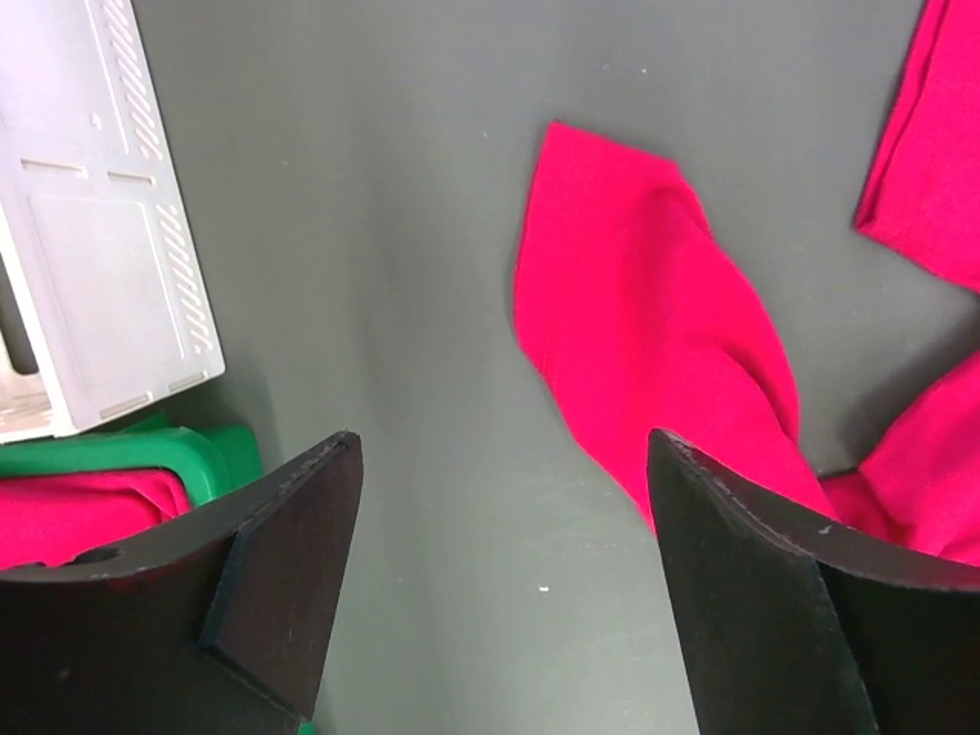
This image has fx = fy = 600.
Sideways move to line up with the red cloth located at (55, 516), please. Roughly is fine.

left by 157 millimetres

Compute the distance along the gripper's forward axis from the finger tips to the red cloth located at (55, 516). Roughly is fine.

11 millimetres

